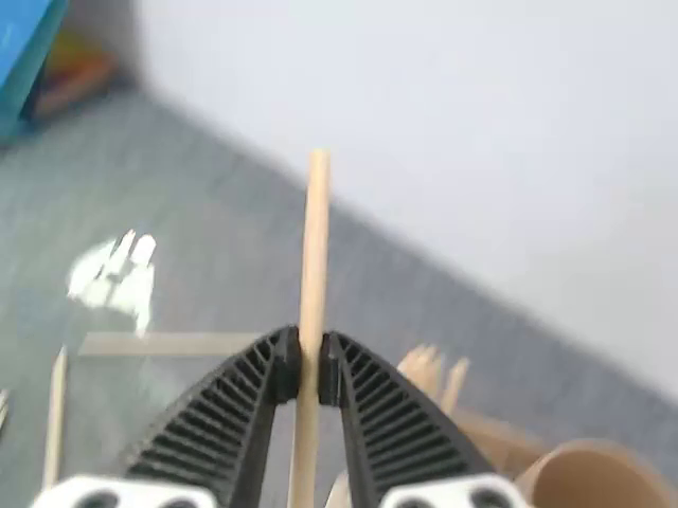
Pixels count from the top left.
**Question:** Guess how far the brown paper cup @ [594, 476] is from the lens.
**Answer:** The depth is 23.9 centimeters.

**Question:** Identify whichever of the surface at [542, 356] and the surface at [646, 489] lies farther from the camera.
**Answer:** That's the surface at [542, 356].

**Question:** What is the Euclidean distance between the brown paper cup @ [594, 476] and the surface at [324, 59]?
**Answer:** 35.9 centimeters

**Question:** How far does the surface at [481, 282] lie from the point of view of this shot?
**Answer:** The camera is 48.0 centimeters from the surface at [481, 282].

